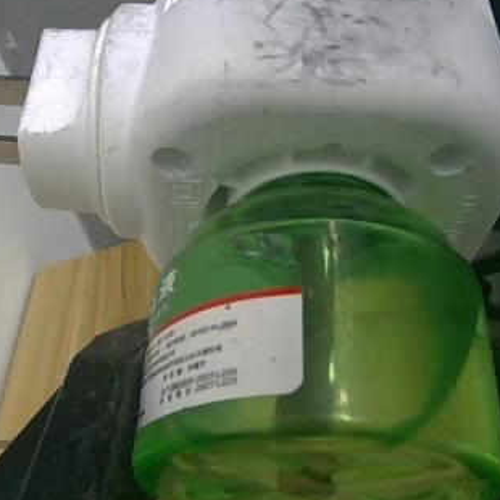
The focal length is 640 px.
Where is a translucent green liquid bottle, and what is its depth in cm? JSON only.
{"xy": [320, 391], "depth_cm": 5.9}
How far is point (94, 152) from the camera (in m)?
0.089
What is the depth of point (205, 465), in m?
0.065
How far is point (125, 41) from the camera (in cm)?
9.1
